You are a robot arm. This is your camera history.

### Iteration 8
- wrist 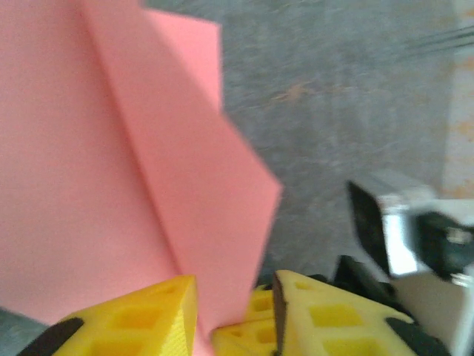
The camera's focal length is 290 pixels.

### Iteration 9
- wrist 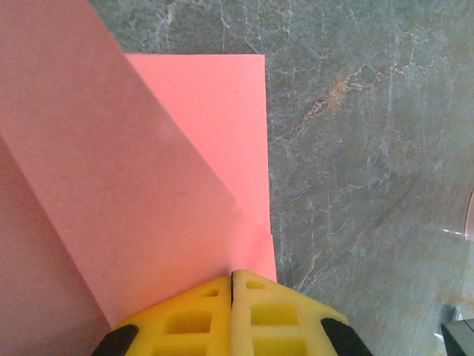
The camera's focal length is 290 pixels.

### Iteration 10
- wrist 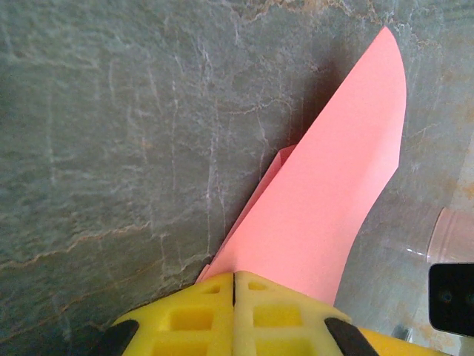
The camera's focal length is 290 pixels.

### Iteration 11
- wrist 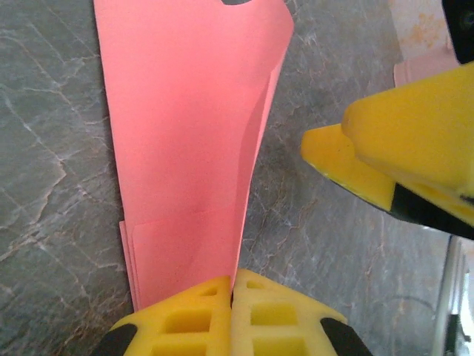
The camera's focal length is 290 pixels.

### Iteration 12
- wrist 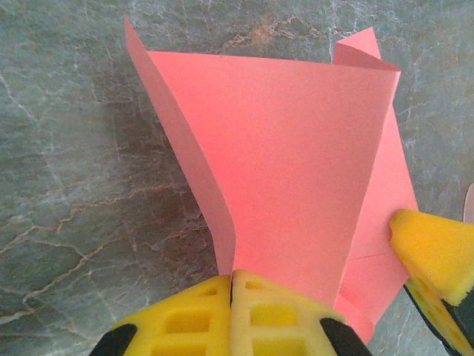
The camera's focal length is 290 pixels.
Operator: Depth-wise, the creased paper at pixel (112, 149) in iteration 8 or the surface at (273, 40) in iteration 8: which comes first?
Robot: The creased paper at pixel (112, 149) in iteration 8 is closest.
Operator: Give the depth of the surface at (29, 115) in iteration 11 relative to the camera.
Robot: About 8 cm.
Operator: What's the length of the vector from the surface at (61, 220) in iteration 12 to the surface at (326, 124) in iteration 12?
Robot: Close to 9 cm.
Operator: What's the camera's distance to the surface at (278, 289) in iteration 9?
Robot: The surface at (278, 289) in iteration 9 sits about 8 cm away.
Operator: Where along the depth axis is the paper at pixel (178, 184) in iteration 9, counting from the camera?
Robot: I'd estimate 7 cm.
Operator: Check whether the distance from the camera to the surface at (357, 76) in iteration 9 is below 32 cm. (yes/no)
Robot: yes
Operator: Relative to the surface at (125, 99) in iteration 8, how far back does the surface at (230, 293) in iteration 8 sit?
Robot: The surface at (230, 293) in iteration 8 is farther by 3 cm.
